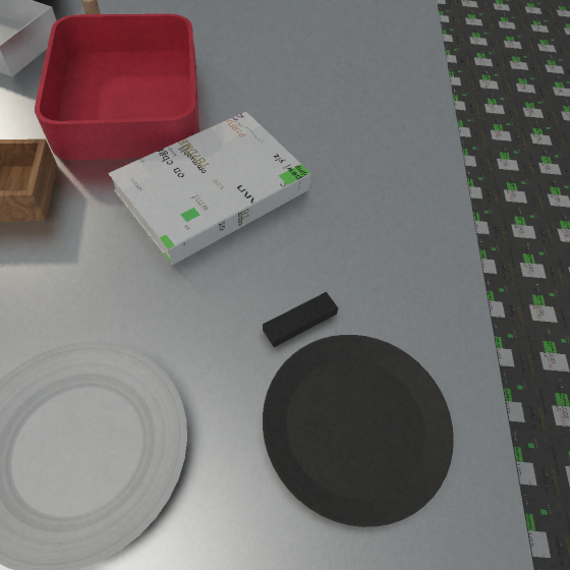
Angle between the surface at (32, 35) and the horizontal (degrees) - 90°
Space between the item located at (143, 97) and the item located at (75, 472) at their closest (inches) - 10.6 inches
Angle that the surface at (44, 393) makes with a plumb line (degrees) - 68°
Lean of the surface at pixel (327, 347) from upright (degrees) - 63°
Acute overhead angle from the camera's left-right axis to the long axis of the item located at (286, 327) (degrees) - 31°
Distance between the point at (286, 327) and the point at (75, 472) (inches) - 9.1 inches
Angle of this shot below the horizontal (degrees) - 58°
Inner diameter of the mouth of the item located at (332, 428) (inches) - 6.9 inches
